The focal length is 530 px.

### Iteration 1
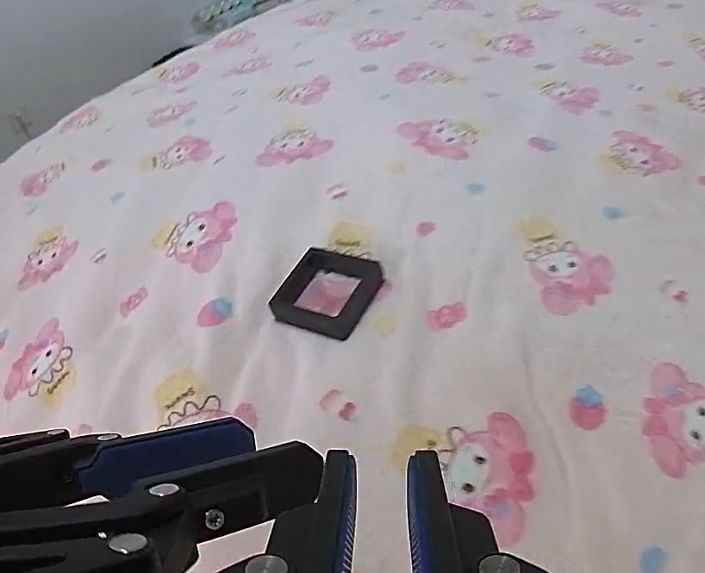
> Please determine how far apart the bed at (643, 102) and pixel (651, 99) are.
Approximately 0.6 inches.
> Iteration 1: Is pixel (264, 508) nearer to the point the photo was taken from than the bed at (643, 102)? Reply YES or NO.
YES.
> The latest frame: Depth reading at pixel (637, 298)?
Approximately 14.8 inches.

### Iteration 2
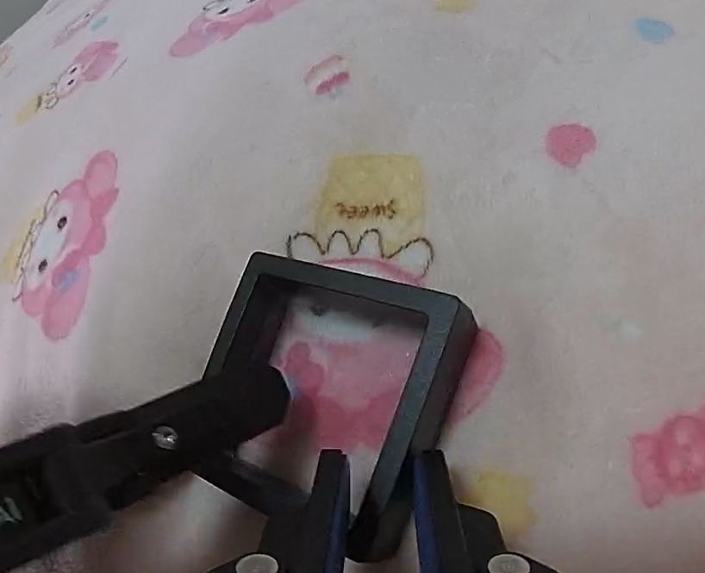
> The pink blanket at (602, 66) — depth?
Approximately 6.5 inches.
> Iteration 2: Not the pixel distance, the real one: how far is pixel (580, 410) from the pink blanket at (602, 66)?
Approximately 4.9 inches.
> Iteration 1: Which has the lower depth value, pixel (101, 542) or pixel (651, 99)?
Pixel (101, 542).
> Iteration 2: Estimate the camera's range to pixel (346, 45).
Approximately 8.5 inches.
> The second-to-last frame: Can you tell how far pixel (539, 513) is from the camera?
Approximately 11.0 inches.
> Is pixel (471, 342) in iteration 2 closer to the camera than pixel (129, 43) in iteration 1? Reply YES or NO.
YES.
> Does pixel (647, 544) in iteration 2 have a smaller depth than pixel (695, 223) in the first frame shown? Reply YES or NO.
YES.
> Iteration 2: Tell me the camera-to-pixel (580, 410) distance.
Approximately 4.7 inches.
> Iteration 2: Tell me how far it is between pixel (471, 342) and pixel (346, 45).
Approximately 5.8 inches.
